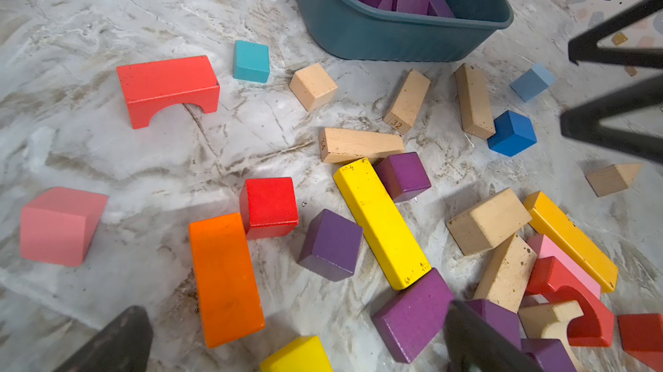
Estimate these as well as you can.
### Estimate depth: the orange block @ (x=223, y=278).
approx. 14.8 cm

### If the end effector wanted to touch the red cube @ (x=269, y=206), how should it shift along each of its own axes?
left: 1.8 cm, down: 2.1 cm, forward: 8.2 cm

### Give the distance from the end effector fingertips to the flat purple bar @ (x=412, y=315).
approx. 12.8 cm

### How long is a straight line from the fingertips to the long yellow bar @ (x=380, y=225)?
approx. 12.9 cm

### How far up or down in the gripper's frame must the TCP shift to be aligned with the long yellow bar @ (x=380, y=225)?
down: 5.2 cm

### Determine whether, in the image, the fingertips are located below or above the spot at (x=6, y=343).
above

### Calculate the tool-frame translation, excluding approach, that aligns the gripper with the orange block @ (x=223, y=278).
left: 3.8 cm, down: 3.3 cm

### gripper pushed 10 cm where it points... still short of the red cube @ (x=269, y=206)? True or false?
false

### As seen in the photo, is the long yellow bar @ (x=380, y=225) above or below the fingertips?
above

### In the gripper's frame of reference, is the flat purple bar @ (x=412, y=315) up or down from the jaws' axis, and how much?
down: 8.6 cm

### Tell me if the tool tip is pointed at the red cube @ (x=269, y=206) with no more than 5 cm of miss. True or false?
true

